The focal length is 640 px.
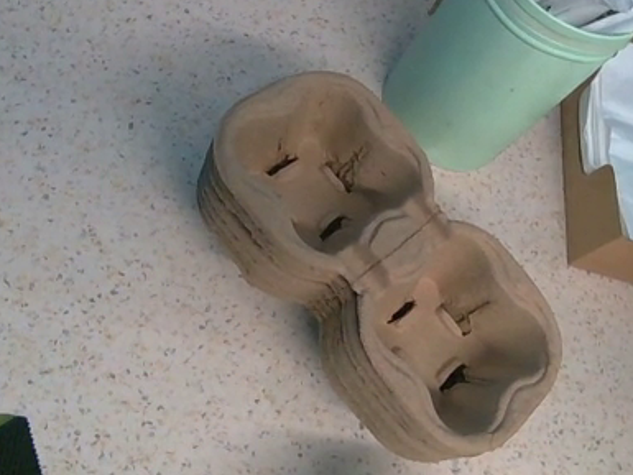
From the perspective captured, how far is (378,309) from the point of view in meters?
0.330

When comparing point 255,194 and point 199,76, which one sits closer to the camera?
point 255,194

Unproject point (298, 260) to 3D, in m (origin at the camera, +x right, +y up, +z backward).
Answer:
(-0.008, -0.011, -0.307)

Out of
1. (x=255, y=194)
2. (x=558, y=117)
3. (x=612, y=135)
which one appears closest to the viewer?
(x=255, y=194)

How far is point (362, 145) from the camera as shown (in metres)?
0.359

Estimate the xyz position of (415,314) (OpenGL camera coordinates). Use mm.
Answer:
(55, -43, -359)

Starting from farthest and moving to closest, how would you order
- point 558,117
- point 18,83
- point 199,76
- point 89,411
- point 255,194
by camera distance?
point 558,117 → point 199,76 → point 18,83 → point 89,411 → point 255,194

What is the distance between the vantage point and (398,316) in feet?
1.167

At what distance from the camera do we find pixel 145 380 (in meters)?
0.354

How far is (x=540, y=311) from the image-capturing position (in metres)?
0.341

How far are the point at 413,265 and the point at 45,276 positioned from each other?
0.202 meters

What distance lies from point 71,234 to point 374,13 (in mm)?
294

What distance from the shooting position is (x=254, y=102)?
1.078 ft

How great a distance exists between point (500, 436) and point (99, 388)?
0.207m

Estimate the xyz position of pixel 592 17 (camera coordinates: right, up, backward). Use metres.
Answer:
(0.153, 0.122, -0.344)

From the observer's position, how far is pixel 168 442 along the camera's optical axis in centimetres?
34.6

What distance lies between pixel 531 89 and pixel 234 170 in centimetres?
19.6

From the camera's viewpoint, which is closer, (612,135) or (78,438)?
(78,438)

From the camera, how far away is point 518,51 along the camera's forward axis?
0.361m

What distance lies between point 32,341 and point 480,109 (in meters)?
0.299

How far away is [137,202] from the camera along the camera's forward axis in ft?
1.281

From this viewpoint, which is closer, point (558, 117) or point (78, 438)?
point (78, 438)

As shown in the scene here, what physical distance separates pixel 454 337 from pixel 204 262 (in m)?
0.154
